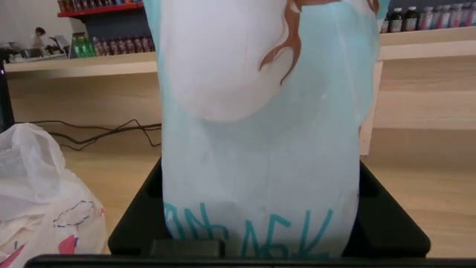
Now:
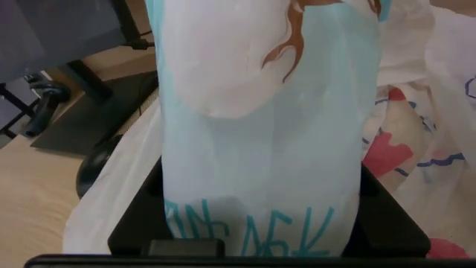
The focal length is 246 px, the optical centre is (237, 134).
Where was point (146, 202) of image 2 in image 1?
on the gripper
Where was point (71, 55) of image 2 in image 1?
out of view
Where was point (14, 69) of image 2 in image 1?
out of view
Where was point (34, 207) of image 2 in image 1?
out of view
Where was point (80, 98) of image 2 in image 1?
out of view
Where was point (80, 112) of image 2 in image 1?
out of view
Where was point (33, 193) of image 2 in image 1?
out of view
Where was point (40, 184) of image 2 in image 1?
out of view
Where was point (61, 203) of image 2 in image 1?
out of view
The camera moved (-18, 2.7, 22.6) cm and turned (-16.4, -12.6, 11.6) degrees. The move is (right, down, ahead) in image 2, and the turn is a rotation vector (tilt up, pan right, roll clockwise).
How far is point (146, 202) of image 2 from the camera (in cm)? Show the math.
Match in image 1: it moves with the camera, so can't triangulate
Depth ≈ 8.1 cm
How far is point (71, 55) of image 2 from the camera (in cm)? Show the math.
Match in image 1: out of view, so can't triangulate
Depth ≈ 28.4 cm
